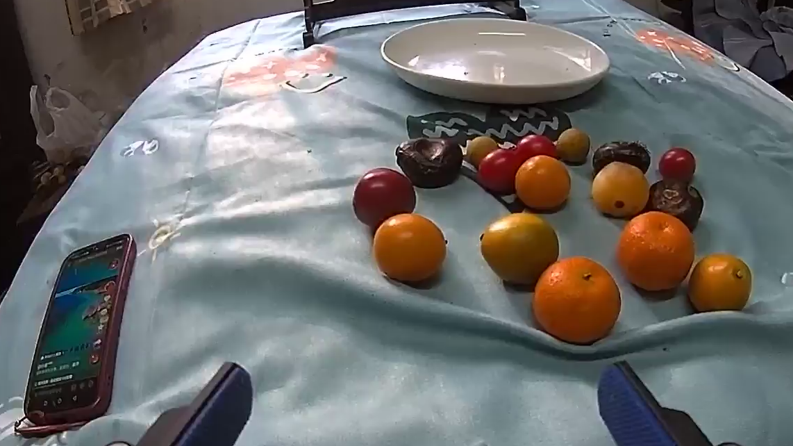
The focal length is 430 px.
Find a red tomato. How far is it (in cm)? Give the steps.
Location: (498, 167)
Edge pixels: (492, 191), (505, 148)
Size in the image = √((505 - 492)² + (191 - 148)²) = 45 px
True size ≈ 3.2 cm
Distance = focal length · true size / size in the image = 430 · 3.2 / 45 = 30.6 cm
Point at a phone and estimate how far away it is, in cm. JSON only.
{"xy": [78, 340], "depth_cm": 20.6}
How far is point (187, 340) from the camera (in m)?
0.217
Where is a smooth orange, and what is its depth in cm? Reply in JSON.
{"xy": [576, 301], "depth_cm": 18.7}
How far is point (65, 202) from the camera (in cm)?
32.3
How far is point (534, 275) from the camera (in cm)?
22.0
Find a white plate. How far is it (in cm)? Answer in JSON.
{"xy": [479, 60], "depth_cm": 47.7}
